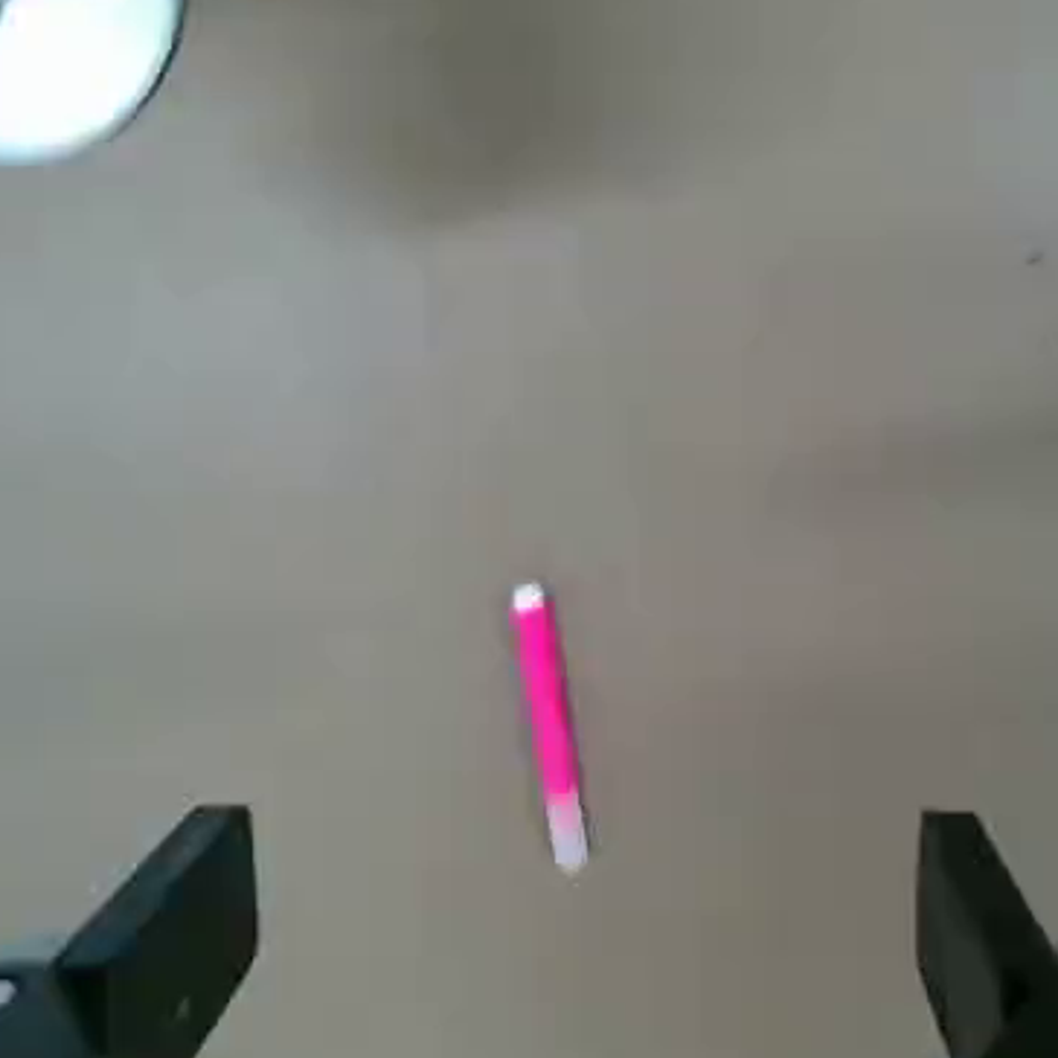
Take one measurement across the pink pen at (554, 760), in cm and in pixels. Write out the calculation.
Physical span ≈ 14.0 cm
Edge pixels: (527, 586), (573, 873)
Apparent span = √((573 − 527)² + (873 − 586)²) = 291 px
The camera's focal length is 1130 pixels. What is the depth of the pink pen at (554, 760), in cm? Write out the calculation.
Distance from the camera = focal length × physical span / apparent span = 1130 × 14.0 / 291 = 54.4 cm
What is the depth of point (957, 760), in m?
0.522
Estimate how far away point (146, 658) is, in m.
0.520
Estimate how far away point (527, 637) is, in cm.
50.6
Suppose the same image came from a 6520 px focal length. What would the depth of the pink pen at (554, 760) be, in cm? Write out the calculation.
Distance from the camera = focal length × physical span / apparent span = 6520 × 14.0 / 291 = 313.7 cm
